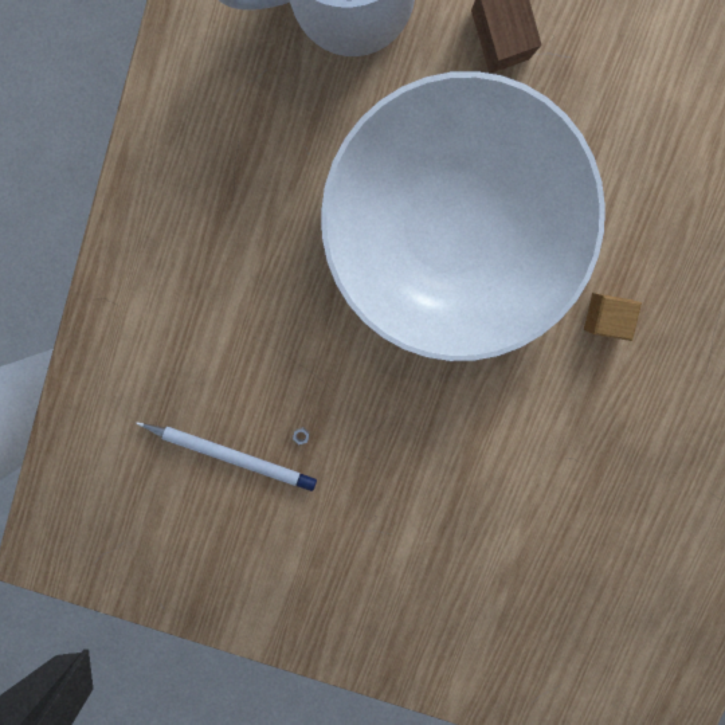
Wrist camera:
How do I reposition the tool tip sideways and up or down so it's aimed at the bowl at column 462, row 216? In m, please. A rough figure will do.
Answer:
0.05 meters right, 0.07 meters up.
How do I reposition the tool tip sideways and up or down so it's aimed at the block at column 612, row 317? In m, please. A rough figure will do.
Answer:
0.14 meters right, 0.02 meters up.
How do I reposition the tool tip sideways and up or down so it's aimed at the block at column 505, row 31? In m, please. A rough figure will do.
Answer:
0.07 meters right, 0.17 meters up.
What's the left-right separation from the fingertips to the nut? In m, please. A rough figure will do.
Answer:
0.05 meters left.
